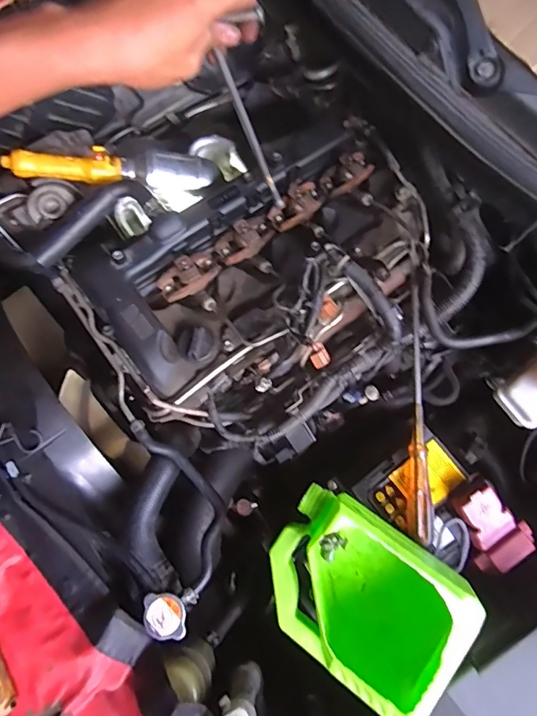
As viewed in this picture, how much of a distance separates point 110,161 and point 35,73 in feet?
1.266

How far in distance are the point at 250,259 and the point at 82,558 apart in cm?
44.1

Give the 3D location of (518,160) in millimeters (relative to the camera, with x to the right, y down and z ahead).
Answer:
(279, -221, 502)

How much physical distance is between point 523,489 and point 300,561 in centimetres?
38.6

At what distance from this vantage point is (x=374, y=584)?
582 millimetres

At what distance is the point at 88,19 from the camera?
0.322 metres

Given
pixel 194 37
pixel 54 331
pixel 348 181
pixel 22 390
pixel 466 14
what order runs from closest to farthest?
pixel 194 37, pixel 466 14, pixel 22 390, pixel 348 181, pixel 54 331

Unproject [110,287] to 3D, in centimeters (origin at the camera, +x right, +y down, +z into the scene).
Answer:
(-20.7, -9.4, 62.3)

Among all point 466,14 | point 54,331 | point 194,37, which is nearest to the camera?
point 194,37

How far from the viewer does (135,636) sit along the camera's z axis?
55.0 centimetres

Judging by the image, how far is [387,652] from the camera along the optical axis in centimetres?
56.4

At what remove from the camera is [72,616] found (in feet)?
1.804

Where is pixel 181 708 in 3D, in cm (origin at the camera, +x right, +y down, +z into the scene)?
(-8.8, 36.0, 50.0)

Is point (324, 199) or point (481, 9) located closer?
point (481, 9)

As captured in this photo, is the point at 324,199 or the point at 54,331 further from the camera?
the point at 54,331

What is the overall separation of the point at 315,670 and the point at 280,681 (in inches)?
2.20

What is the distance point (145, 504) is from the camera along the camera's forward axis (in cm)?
61.0

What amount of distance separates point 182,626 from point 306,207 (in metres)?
0.557

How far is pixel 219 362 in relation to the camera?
635mm

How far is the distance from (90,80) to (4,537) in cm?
51.0

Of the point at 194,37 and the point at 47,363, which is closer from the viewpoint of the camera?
the point at 194,37

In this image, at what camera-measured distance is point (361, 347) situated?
63.4 centimetres

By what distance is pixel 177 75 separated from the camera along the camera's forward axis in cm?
36.4
